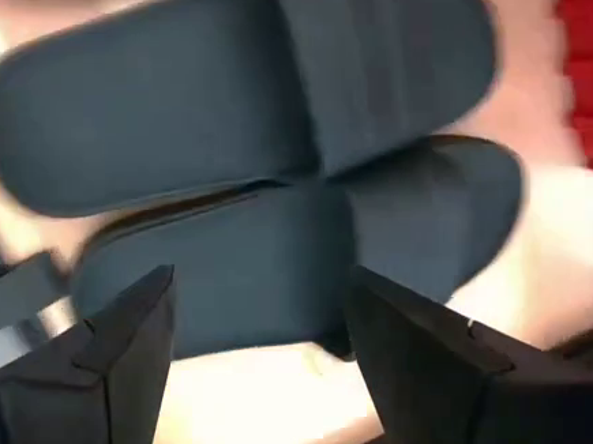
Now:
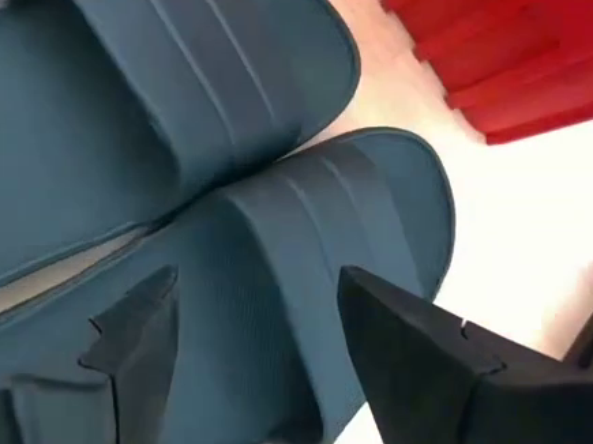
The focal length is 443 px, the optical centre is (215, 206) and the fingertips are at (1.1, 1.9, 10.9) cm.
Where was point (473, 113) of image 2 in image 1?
[587, 137]
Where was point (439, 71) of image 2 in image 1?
[576, 89]
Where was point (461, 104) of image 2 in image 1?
[581, 125]
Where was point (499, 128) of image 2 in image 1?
out of view
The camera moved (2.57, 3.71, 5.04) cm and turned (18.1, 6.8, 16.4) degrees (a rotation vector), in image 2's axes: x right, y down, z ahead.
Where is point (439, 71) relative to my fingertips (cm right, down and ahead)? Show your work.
Match in image 1: (576, 89)
Lens distortion: small
Without the rotation = (576, 89) rotated by (-18.1, -6.8, -16.4) degrees = (457, 156)
Parallax in y = 156 - 71 = 85 px
Pixels from centre = 156 - 206 = -50 px
Depth = (focal length * move down - pixels from centre * move ahead) / parallax = (443 * 3.71 - (-50) * 5.04) / 85 = (1643.53 - (-252)) / 85 = 1895.53 / 85 = 22.3 cm
Right of the camera = (x - centre x) * depth / focal length = (439 - 215) * 22.3 / 443 = 11.3 cm
Down from the camera = (y - centre y) * depth / focal length = (71 - 206) * 22.3 / 443 = -6.8 cm
Offset = (right, down, depth) - fingertips = (11.3, -6.8, 22.3) - (1.1, 1.9, 10.9) = (10.2, -8.7, 11.4) cm
Between the fingers? no
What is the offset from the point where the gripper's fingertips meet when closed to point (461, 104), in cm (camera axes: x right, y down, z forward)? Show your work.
Match in image 1: (581, 125)
Lens distortion: small
Without the rotation = (581, 125) rotated by (-18.1, -6.8, -16.4) degrees = (475, 183)
Parallax in y = 183 - 104 = 79 px
Pixels from centre = 183 - 206 = -23 px
Depth = (focal length * move down - pixels from centre * move ahead) / parallax = (443 * 3.71 - (-23) * 5.04) / 79 = (1643.53 - (-115.92)) / 79 = 1759.45 / 79 = 22.3 cm
Right of the camera = (x - centre x) * depth / focal length = (461 - 215) * 22.3 / 443 = 12.4 cm
Down from the camera = (y - centre y) * depth / focal length = (104 - 206) * 22.3 / 443 = -5.1 cm
Offset = (right, down, depth) - fingertips = (12.4, -5.1, 22.3) - (1.1, 1.9, 10.9) = (11.3, -7.0, 11.4) cm
Between the fingers? no
